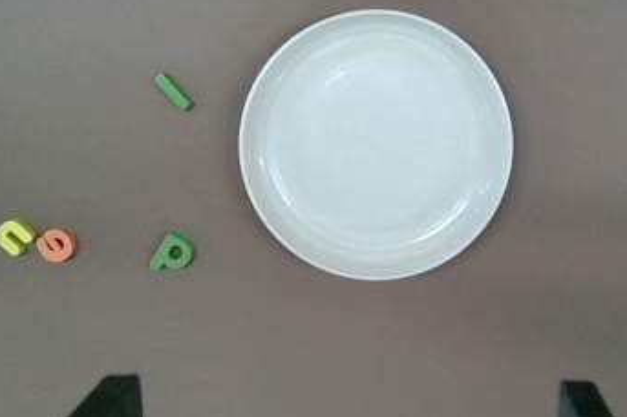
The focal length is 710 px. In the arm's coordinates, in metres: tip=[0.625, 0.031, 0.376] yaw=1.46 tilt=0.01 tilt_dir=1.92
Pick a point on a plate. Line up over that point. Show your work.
Plate: pixel (375, 125)
Where the gripper would land: (379, 162)
Gap right in the image ≈ -0.002 m
Gap up in the image ≈ 0.028 m
Image right, in the arm's axes = (cos(yaw), sin(yaw)) = (cos(1.46), sin(1.46)) = (0.111, 0.994)
Image up, in the arm's axes = (-sin(yaw), cos(yaw)) = (-0.994, 0.111)
Move = gap right · image right + gap up · image up = -0.002 · (0.111, 0.994) + 0.028 · (-0.994, 0.111) = (-0.028, 0.001) m
Target = tip + move = (0.625, 0.031) + (-0.028, 0.001) = (0.597, 0.032) m
Length of the move = √((-0.028)² + 0.001²) = 0.028 m
Already lined up (within 0.02 m)? 0.028 ≥ 0.02, so no
